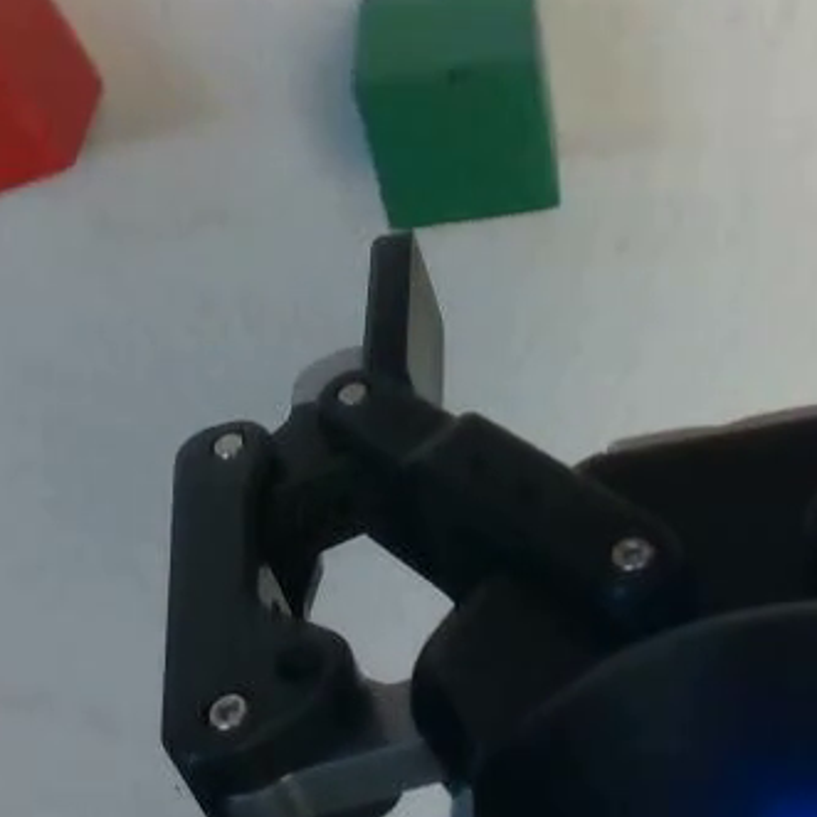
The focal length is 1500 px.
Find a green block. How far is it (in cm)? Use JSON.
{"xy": [447, 77], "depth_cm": 38.4}
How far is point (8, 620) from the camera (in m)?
0.606
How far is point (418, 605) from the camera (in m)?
0.597
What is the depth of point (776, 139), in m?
0.453
